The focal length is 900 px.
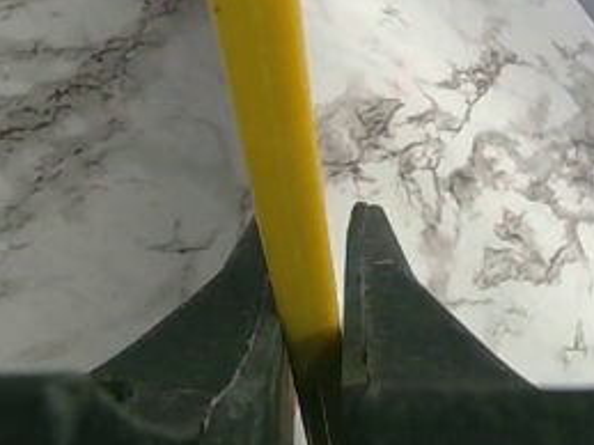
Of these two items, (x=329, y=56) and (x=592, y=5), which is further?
(x=592, y=5)

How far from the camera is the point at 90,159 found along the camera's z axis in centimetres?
31.5

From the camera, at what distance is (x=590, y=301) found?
1.524ft

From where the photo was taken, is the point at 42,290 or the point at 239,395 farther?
the point at 42,290

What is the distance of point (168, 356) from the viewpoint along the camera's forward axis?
0.088m

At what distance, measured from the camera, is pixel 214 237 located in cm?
33.2

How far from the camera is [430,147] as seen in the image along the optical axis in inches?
17.53

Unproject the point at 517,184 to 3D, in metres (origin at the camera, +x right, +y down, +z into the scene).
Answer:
(0.119, -0.020, 0.477)

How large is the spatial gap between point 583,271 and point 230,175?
221 millimetres

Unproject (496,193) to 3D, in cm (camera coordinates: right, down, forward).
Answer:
(10.3, -1.5, 46.1)

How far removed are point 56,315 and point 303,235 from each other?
0.206 metres

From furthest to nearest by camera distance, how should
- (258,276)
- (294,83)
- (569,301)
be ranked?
(569,301) > (258,276) > (294,83)

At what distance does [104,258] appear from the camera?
0.300m

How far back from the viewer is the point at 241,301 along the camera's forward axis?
102 mm

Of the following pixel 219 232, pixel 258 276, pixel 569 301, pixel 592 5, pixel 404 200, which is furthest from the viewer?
pixel 592 5

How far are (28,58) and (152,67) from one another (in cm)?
5.2

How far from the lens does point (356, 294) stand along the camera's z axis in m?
0.103

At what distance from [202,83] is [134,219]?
0.079 metres

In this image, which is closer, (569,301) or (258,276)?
(258,276)

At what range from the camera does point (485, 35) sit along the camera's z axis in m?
0.543

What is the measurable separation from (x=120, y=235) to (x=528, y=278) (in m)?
0.220

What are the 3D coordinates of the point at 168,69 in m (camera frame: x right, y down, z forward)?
(-0.051, -0.061, 0.359)

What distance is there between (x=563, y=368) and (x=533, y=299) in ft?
0.114
